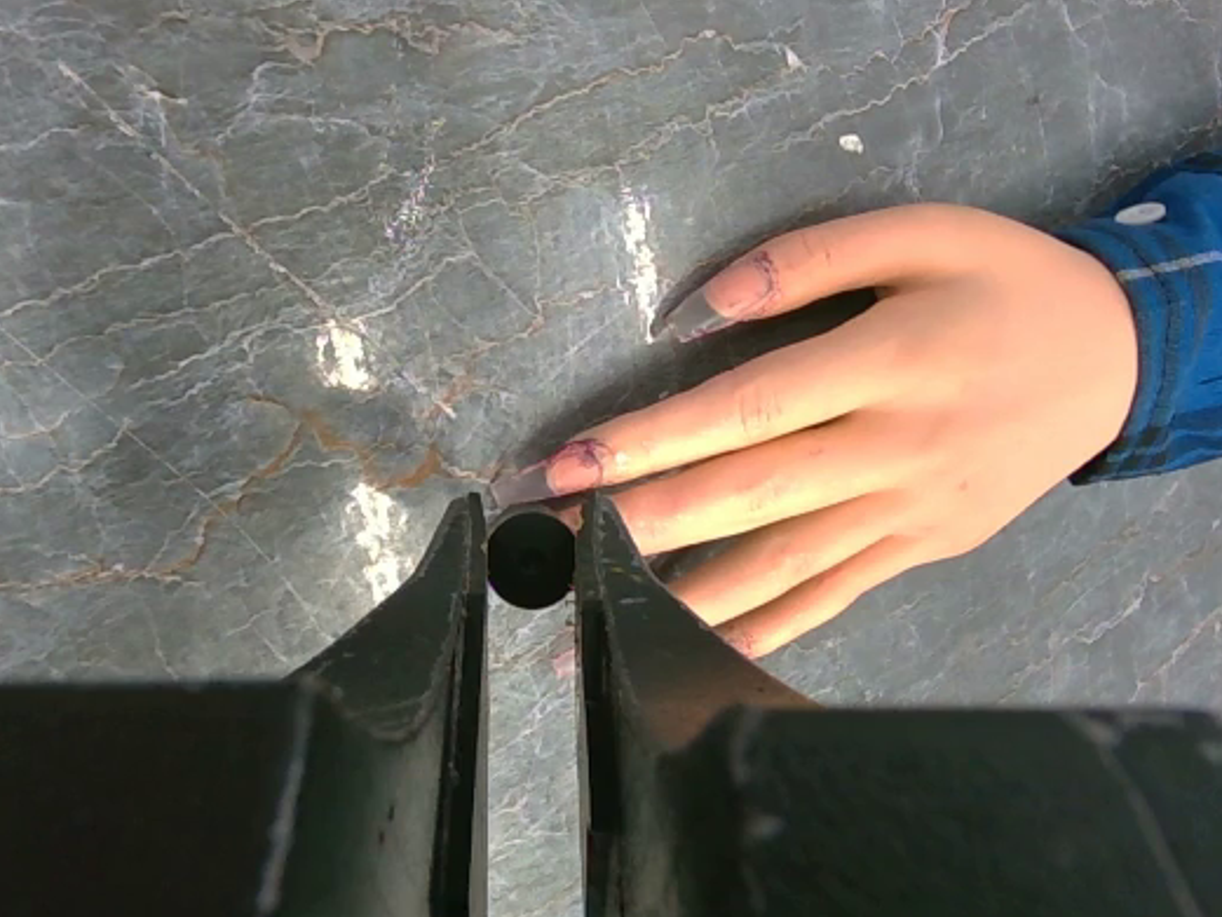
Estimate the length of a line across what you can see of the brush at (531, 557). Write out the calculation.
Physical size ≈ 1.7 cm
Endpoints: (531, 510), (531, 608)
Apparent size = 608 − 510 = 98 px
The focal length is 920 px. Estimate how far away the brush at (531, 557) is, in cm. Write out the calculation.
Depth = focal length × physical size ÷ apparent size = 920 × 1.7 ÷ 98 = 16.0 cm
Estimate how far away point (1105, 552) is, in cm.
31.4
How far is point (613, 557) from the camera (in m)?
0.117
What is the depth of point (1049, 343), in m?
0.215
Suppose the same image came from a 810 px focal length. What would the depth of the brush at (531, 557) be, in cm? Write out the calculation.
Depth = focal length × physical size ÷ apparent size = 810 × 1.7 ÷ 98 = 14.1 cm
